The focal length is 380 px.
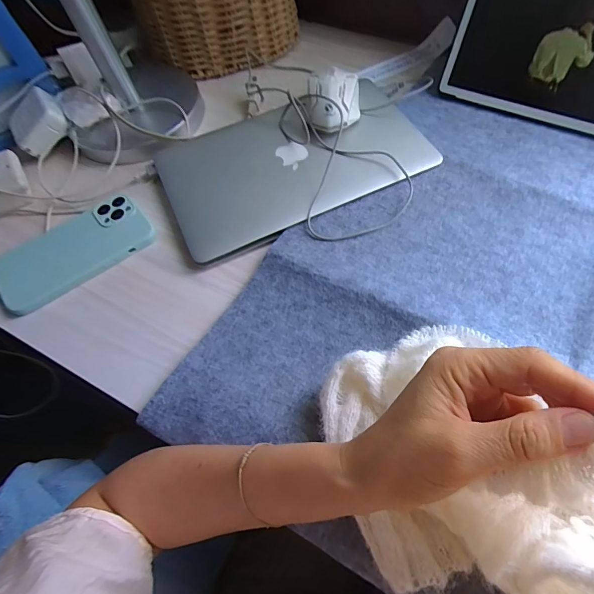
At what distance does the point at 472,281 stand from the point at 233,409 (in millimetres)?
254

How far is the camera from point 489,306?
336 mm

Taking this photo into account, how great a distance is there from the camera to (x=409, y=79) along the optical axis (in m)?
0.538

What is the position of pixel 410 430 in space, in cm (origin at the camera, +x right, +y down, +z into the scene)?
(5.3, 6.1, 16.1)

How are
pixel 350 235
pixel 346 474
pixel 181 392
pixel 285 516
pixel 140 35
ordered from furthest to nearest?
pixel 140 35 > pixel 350 235 > pixel 181 392 > pixel 285 516 > pixel 346 474

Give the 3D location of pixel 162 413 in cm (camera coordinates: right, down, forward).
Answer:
(-11.2, 10.1, 32.5)

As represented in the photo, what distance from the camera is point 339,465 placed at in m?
0.186

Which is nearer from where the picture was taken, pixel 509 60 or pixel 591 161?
pixel 591 161

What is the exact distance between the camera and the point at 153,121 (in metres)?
0.588

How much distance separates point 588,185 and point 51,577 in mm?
565

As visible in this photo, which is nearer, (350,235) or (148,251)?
(350,235)

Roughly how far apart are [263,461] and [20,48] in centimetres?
62.4

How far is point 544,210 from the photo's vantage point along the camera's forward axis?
1.257 ft

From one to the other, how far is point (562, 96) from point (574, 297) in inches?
10.48

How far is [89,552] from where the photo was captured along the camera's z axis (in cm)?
23.4

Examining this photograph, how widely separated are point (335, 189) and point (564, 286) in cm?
25.2

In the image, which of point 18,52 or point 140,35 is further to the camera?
point 140,35

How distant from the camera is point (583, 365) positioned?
0.944ft

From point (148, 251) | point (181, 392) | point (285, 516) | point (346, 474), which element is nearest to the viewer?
point (346, 474)

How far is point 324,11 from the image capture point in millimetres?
658

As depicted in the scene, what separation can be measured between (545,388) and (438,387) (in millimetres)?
43

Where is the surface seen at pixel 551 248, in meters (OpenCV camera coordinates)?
(0.258, -0.048, 0.361)

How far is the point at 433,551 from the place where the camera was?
22.0cm
